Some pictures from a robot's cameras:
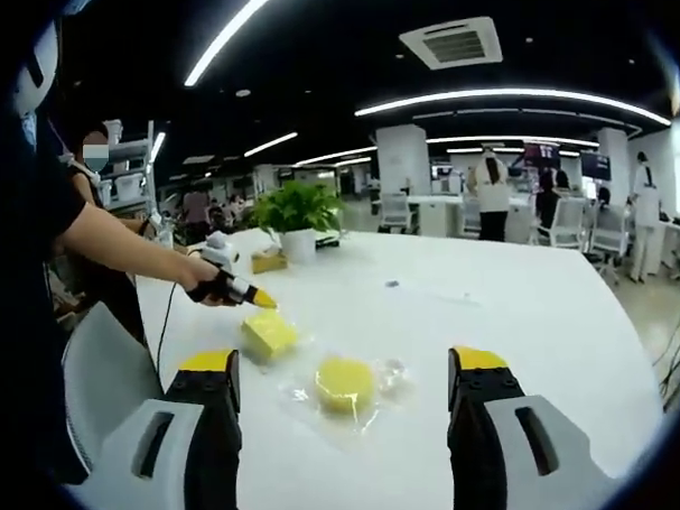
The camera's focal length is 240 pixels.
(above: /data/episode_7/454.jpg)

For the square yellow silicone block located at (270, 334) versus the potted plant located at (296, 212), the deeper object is the potted plant.
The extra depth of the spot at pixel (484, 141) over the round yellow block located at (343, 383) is 441 centimeters.
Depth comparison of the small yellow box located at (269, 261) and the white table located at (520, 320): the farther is the small yellow box.
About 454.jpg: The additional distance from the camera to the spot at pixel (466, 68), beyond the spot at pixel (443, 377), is 182 centimeters.
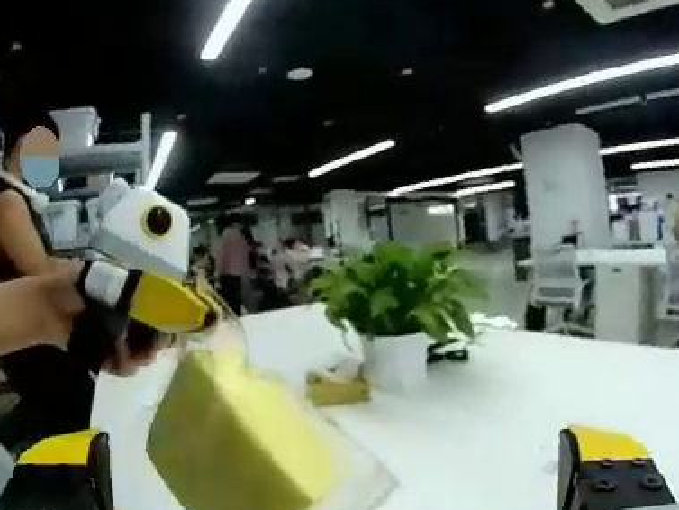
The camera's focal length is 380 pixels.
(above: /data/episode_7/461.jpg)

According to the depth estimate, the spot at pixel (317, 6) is 232 centimeters from the camera.
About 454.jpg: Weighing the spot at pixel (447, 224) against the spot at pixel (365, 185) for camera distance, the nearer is the spot at pixel (447, 224).
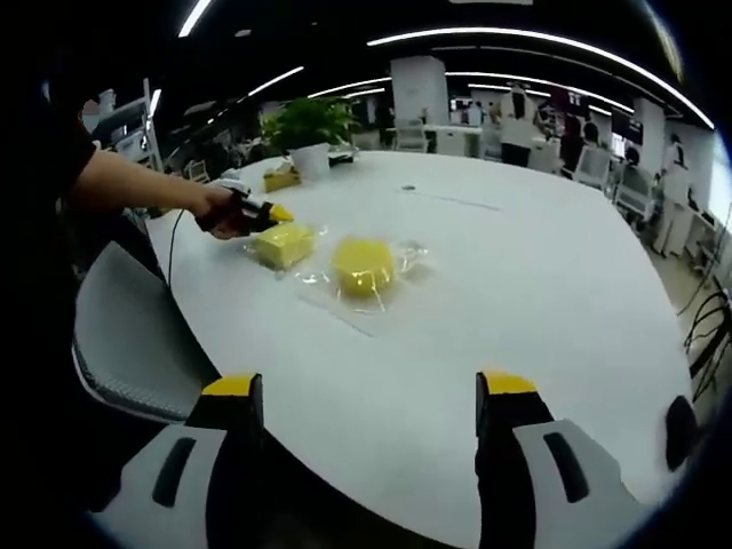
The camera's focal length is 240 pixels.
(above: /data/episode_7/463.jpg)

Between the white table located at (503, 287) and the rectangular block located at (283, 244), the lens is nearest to the white table.
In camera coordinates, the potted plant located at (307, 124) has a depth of 72 centimeters.
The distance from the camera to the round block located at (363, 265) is 29 centimeters.
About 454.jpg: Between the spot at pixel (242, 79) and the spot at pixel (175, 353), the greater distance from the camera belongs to the spot at pixel (242, 79).
